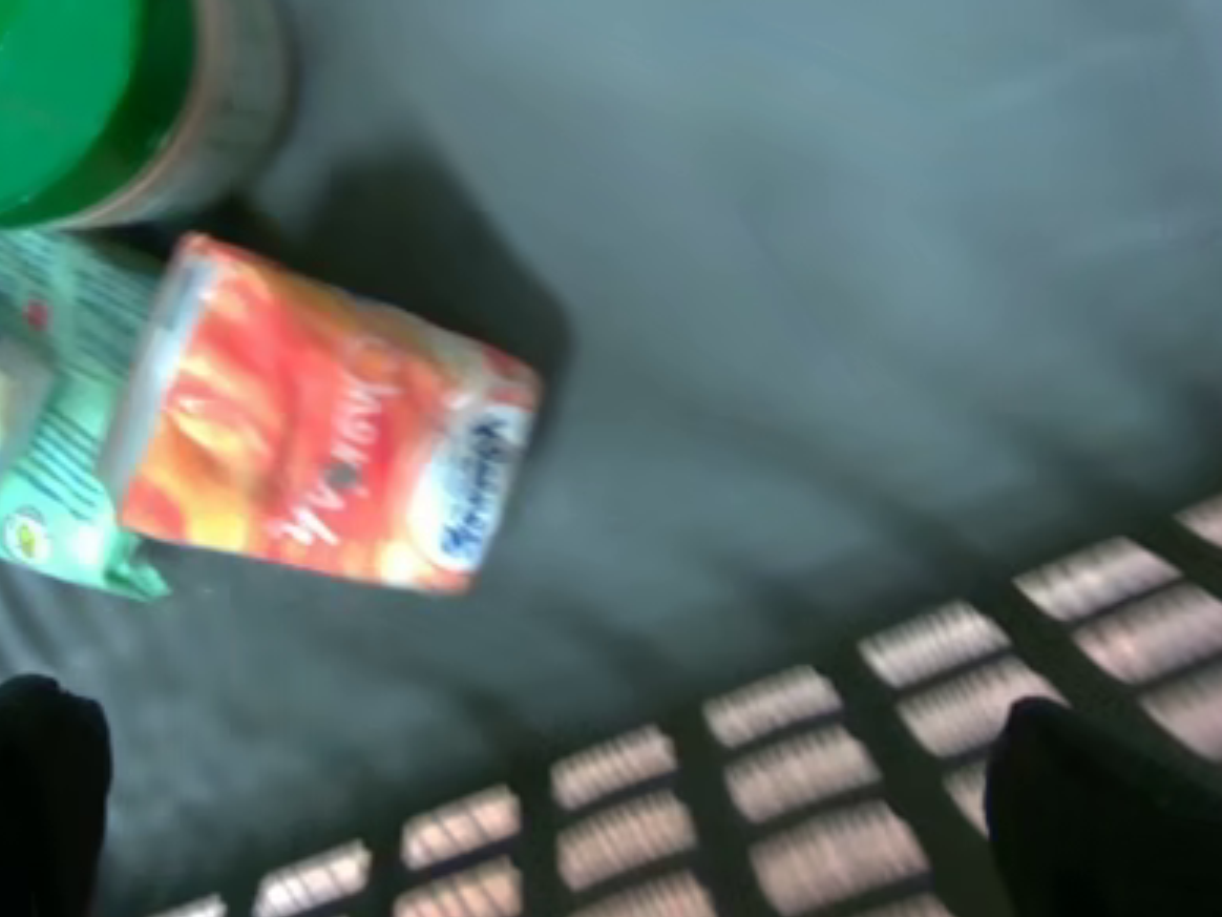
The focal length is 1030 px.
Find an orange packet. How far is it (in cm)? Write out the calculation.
Location: (325, 423)
Edges: (135, 372), (501, 501)
Size in pixels = sqrt((501 - 135)^2 + (501 - 372)^2) = 388 px
Real size: about 7.6 cm
Distance from the camera = focal length * real size / size in pixels = 1030 * 7.6 / 388 = 20.2 cm
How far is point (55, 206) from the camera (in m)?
0.153
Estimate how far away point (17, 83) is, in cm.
14.4
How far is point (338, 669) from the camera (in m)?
0.247
